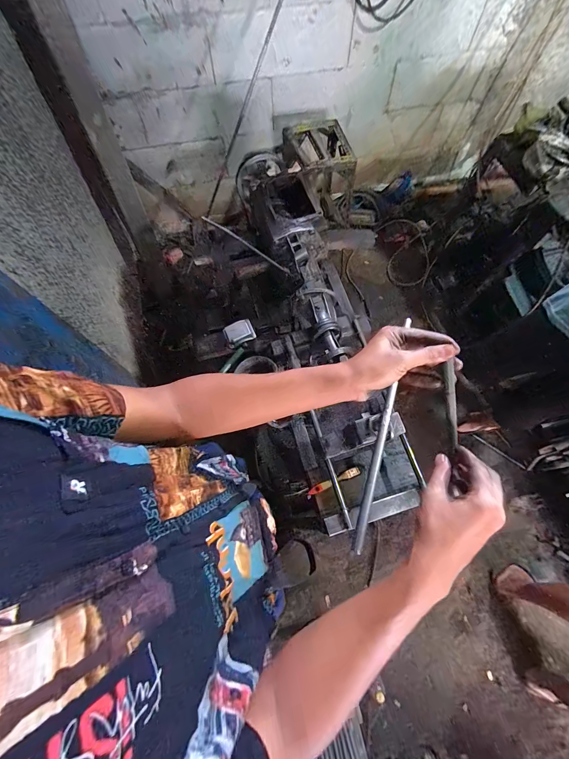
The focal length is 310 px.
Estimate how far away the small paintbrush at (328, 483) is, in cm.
80.9
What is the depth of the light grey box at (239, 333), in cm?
94.0
